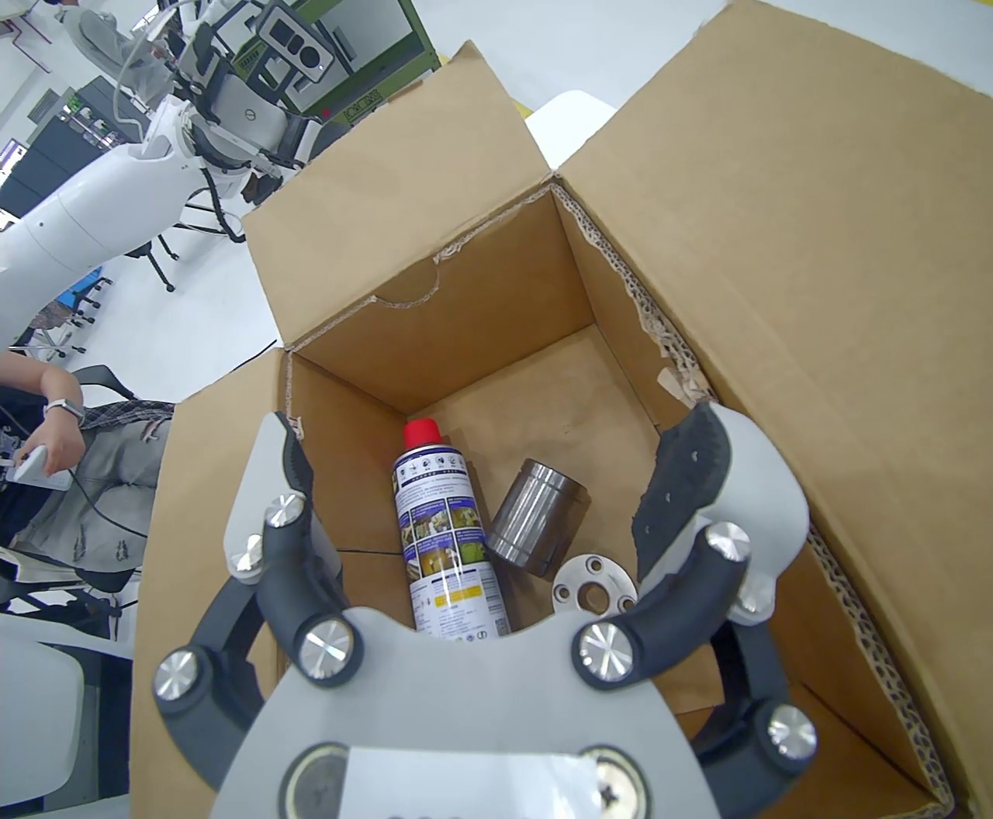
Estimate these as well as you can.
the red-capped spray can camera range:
267 millimetres
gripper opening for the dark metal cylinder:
62 millimetres
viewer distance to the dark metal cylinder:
258 millimetres
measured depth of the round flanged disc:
253 millimetres
